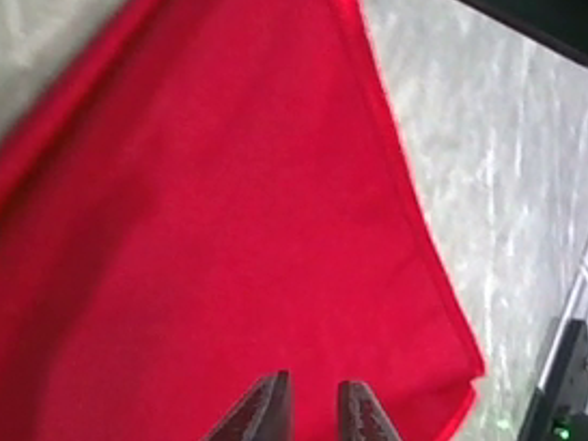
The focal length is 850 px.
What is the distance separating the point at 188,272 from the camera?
0.22m

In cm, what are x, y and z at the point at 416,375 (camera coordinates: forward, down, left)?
(34.0, 6.4, -5.0)

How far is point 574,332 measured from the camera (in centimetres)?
56.3

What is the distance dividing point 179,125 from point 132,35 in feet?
0.08

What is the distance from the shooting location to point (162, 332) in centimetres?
21.3

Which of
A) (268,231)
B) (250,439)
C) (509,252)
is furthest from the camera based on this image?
(509,252)

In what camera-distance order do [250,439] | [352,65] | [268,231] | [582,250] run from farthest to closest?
[582,250]
[352,65]
[268,231]
[250,439]

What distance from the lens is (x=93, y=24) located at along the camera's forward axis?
196mm

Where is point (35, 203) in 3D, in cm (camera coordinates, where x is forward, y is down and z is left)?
(17.6, -0.3, 5.3)

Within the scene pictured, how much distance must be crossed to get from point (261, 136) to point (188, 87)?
3.7 centimetres

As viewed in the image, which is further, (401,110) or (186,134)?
(401,110)

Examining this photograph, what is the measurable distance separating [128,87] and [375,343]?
15.2 centimetres

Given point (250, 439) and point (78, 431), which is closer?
point (250, 439)

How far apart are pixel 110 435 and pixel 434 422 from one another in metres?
0.19

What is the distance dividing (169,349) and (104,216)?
4.1 centimetres

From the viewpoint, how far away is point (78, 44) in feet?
0.63

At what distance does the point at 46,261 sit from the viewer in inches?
7.05

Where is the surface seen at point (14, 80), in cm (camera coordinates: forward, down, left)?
(17.8, -2.8, 5.7)

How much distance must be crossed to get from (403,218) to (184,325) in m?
0.13

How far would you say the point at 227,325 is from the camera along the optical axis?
0.775 ft

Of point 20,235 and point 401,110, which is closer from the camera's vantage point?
point 20,235

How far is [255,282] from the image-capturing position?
0.811 feet

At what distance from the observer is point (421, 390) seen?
1.128ft
